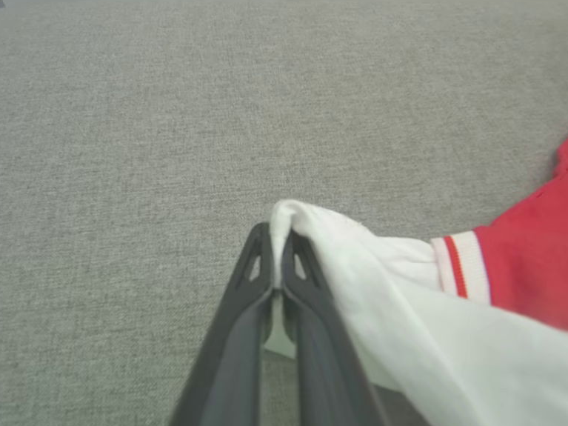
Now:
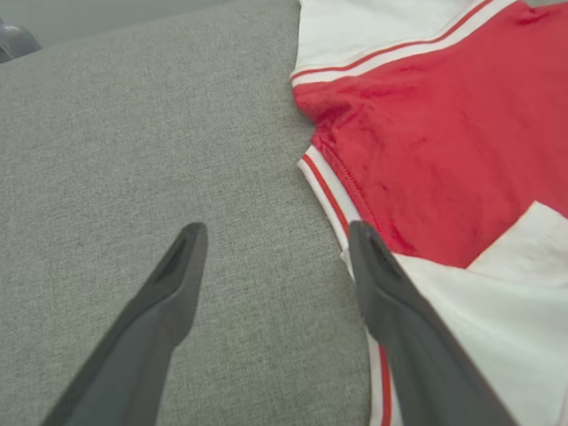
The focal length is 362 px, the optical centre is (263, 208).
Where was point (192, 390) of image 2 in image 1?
[2, 249]
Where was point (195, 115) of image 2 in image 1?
[113, 45]
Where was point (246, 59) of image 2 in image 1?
[178, 17]
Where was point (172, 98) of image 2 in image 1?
[99, 34]
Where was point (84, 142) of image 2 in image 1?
[6, 55]
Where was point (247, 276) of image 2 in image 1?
[101, 162]
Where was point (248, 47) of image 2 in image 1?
[184, 10]
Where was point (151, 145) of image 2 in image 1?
[63, 62]
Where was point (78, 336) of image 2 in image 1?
out of view
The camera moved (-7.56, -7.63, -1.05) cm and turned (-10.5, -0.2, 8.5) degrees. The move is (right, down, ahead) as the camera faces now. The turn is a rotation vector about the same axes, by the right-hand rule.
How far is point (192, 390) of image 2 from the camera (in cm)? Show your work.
Match in image 1: (2, 249)
Lens distortion: too large to triangulate
Depth by eye ≈ 16.2 cm
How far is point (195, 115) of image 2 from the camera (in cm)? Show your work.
Match in image 1: (113, 45)
Lens distortion: small
Without the rotation = (113, 45) rotated by (10.5, 0.2, -8.5) degrees = (69, -15)
Shift in y = -15 - 115 = -130 px
Pixels from centre = -15 - 208 = -223 px
Depth = (focal length × move down - pixels from centre × move ahead) / shift = (362 × (-7.63) - (-223) × (-1.05)) / (-130) = (-2762.06 - 234.15) / (-130) = -2996.21 / (-130) = 23.0 cm
